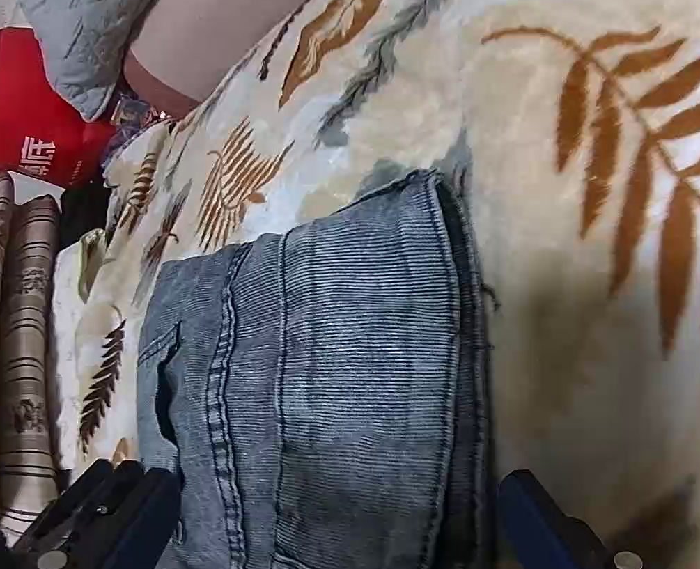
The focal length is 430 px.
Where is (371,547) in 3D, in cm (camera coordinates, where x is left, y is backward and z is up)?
(-0.8, -12.0, -8.4)

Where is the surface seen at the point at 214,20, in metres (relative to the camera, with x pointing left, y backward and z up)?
(0.193, -0.532, 0.405)

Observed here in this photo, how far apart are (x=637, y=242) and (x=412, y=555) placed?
0.398 feet

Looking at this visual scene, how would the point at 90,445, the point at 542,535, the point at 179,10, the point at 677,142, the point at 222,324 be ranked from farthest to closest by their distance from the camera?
1. the point at 179,10
2. the point at 90,445
3. the point at 222,324
4. the point at 677,142
5. the point at 542,535

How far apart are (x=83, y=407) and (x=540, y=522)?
563 millimetres

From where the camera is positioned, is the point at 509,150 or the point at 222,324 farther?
the point at 222,324

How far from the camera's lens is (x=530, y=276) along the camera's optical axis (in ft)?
0.45

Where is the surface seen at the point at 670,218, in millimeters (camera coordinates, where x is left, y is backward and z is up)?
(-102, -109, 26)

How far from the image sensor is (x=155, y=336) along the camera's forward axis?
24.5cm

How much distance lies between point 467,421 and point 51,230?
0.95 m

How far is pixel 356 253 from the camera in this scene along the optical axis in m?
0.16

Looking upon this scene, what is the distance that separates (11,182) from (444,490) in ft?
3.46

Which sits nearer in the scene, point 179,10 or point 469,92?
point 469,92

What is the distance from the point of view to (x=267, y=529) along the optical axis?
149mm

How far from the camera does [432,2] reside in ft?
0.77

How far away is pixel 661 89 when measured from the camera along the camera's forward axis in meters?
0.12

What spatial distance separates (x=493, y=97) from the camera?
0.15 metres

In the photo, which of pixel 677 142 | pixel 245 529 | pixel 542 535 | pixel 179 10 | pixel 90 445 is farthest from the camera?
pixel 179 10

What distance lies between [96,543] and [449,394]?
108mm

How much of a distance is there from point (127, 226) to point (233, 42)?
336mm

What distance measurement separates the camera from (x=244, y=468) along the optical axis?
166 millimetres

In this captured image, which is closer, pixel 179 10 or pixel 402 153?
pixel 402 153

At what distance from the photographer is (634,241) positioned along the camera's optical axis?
0.12 metres
